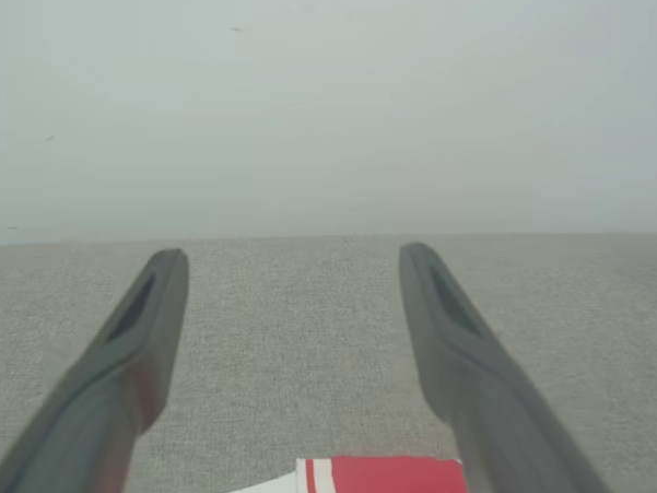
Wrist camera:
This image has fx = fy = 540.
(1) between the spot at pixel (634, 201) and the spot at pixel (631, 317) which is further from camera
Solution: the spot at pixel (634, 201)
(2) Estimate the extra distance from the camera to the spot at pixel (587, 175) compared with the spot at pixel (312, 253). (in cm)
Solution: 21.7 cm
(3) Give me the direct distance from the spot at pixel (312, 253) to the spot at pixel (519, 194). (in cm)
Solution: 34.2 cm
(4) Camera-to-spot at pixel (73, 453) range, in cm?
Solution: 6.4 cm
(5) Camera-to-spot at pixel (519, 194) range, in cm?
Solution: 67.7 cm
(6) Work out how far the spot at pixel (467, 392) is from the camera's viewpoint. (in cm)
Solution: 7.5 cm
